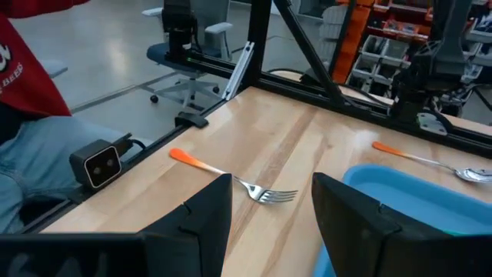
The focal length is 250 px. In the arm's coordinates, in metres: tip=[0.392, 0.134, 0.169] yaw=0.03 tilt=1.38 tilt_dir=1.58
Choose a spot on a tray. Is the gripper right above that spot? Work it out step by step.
Tray: at (444, 208)
Where the gripper would land: below the picture
Gap right in the picture ≈ 0.293 m
Gap up in the picture ≈ 0.168 m
Picture right, in the arm's axes = (cos(yaw), sin(yaw)) = (cos(0.03), sin(0.03)) = (1.000, 0.030)
Picture up, in the arm's axes = (-sin(yaw), cos(yaw)) = (-0.030, 1.000)
Move = gap right × picture right + gap up × picture up = 0.293 × (1.000, 0.030) + 0.168 × (-0.030, 1.000) = (0.288, 0.177) m
Target = tip + move = (0.392, 0.134) + (0.288, 0.177) = (0.680, 0.311) m
Distance to move = √(0.288² + 0.177²) = 0.338 m
Lined up (within 0.02 m)? 0.338 ≥ 0.02, so no
